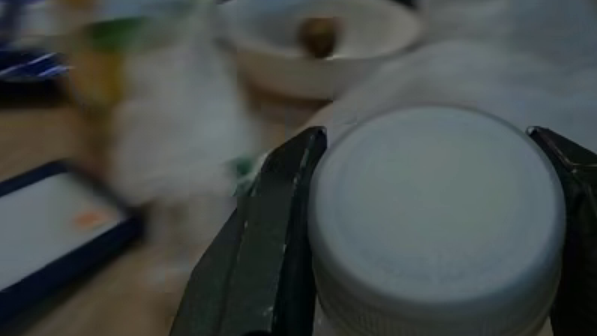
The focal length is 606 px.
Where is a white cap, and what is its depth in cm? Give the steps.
Pixel: (437, 221)
Opposite edges: (311, 242), (562, 242)
Span in the image = 562 - 311 = 251 px
True span ≈ 3.3 cm
Depth = focal length * true span / span in the image = 606 * 3.3 / 251 = 8.0 cm
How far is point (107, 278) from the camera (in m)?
0.29
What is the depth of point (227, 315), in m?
0.07
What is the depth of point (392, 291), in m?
0.07
